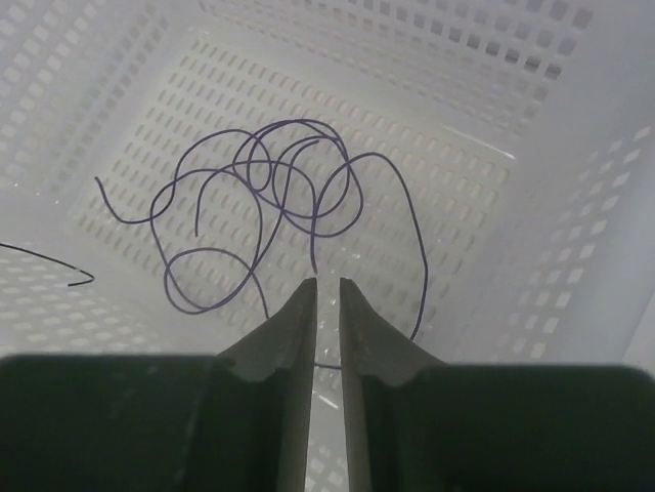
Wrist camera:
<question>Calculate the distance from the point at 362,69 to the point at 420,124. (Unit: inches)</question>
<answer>It comes to 2.2 in.</answer>
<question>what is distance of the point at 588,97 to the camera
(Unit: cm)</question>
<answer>Maybe 19.6 cm.</answer>
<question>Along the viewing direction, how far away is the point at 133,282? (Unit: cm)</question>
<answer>27.5 cm, roughly.</answer>
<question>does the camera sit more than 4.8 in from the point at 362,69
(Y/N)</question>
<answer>Y</answer>
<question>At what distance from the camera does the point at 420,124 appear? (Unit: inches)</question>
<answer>10.4 in.</answer>
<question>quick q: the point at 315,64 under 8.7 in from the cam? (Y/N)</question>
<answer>N</answer>
